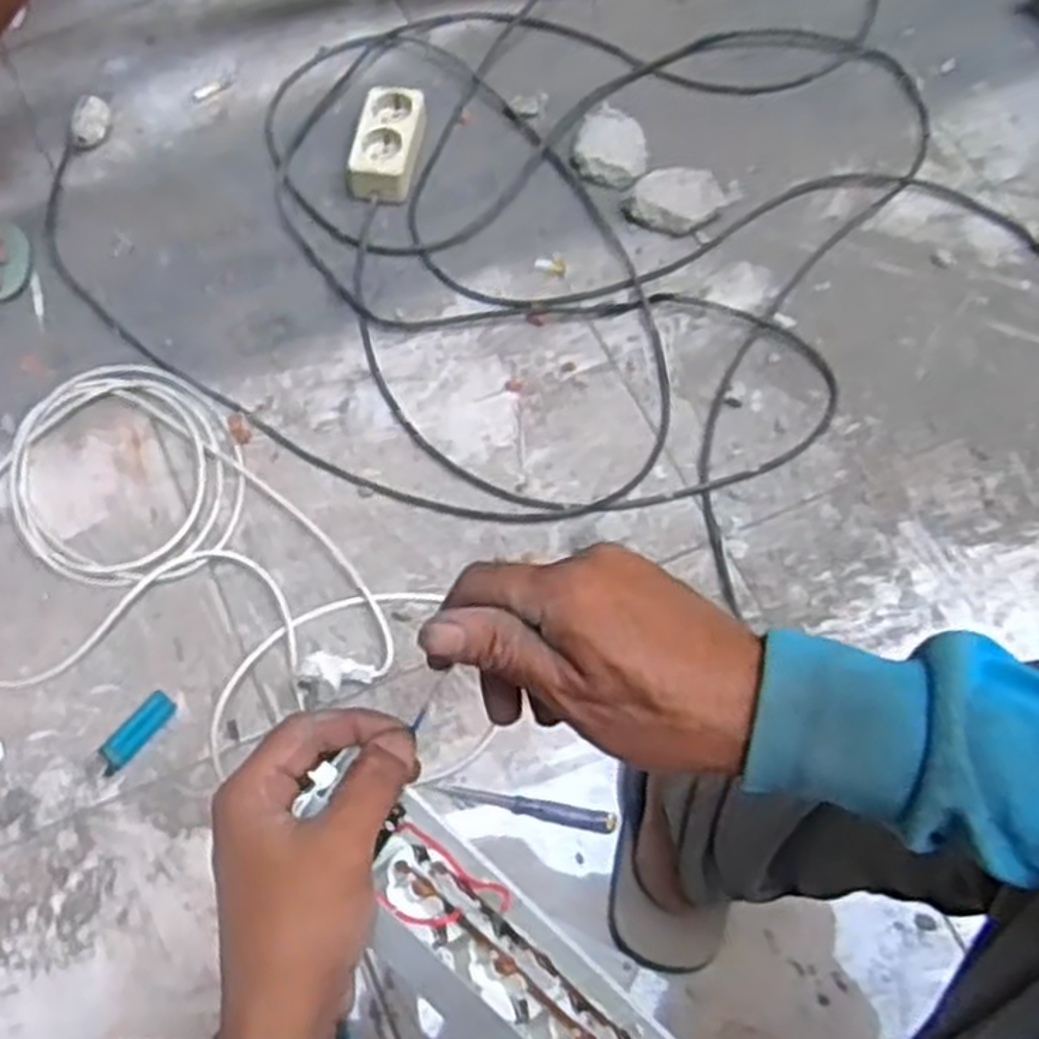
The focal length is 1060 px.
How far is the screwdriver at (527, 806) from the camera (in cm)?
80.7
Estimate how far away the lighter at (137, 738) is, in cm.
84.2
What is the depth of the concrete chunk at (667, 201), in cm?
95.9
